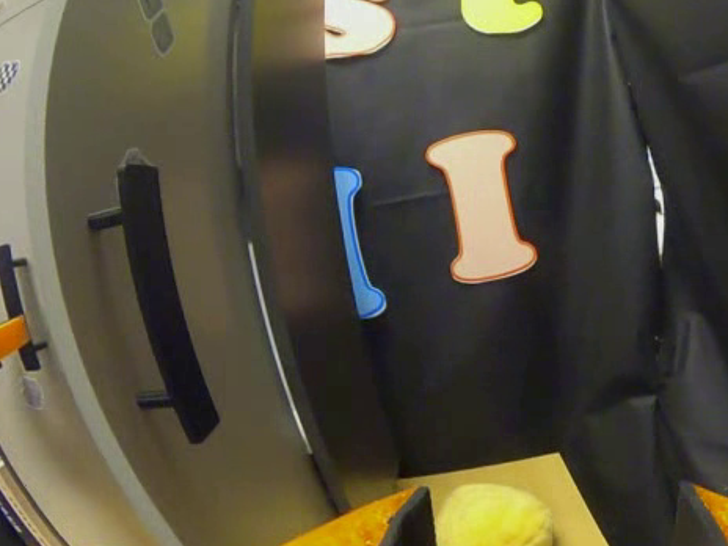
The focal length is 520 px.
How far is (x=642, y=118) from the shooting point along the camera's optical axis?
0.76 metres

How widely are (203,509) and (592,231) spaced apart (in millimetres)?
826

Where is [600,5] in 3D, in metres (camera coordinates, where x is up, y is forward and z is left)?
(0.633, 0.812, -0.420)

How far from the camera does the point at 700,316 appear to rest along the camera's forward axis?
70.4 cm

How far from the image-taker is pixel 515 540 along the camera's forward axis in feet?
1.65

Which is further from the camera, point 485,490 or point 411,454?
point 411,454

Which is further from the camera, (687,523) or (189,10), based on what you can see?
(189,10)

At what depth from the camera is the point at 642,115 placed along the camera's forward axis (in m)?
0.75

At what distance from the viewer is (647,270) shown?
0.80 m

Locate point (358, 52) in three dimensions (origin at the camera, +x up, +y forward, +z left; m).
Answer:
(0.472, 0.895, 0.044)

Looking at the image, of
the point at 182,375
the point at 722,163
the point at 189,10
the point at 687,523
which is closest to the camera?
the point at 687,523

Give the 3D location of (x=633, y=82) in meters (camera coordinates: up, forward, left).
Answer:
(0.405, 0.756, -0.455)

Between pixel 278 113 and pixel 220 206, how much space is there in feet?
0.48

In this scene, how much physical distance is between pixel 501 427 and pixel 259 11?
33.87 inches

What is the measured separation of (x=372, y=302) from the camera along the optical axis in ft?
2.78

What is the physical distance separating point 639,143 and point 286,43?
664mm

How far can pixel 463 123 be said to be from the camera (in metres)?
0.88

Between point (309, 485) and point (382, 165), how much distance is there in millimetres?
651

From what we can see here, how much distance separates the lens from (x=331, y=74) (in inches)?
35.44

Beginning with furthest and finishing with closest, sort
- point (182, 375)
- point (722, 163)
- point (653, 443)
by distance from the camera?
point (653, 443) → point (722, 163) → point (182, 375)

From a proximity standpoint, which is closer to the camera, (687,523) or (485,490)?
(687,523)

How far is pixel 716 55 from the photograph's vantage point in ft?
1.55

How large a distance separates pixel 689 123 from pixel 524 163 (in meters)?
0.33
